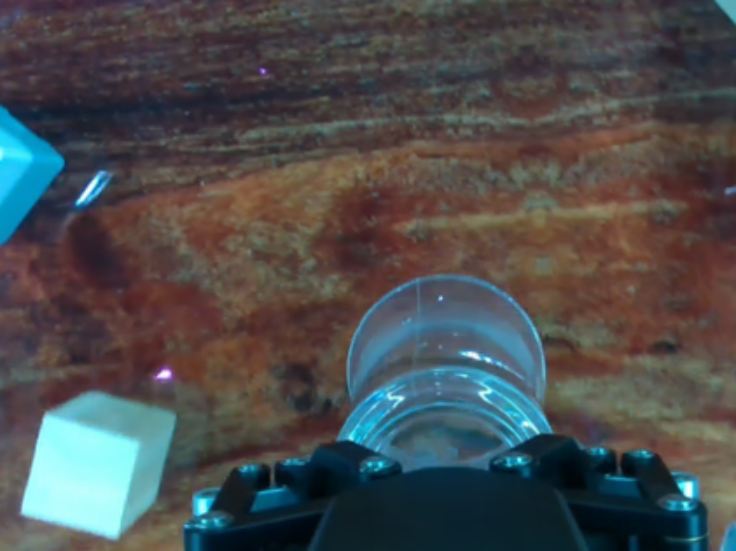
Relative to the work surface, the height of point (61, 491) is 6.3 cm.
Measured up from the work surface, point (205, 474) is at 0.0 cm.
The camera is 50.8 cm above the work surface.
